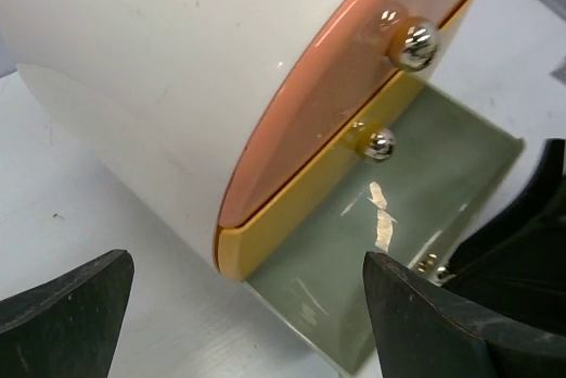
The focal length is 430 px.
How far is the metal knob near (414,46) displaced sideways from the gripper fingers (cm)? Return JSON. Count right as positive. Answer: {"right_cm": 7.0}
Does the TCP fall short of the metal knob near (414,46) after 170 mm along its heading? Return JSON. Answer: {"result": false}
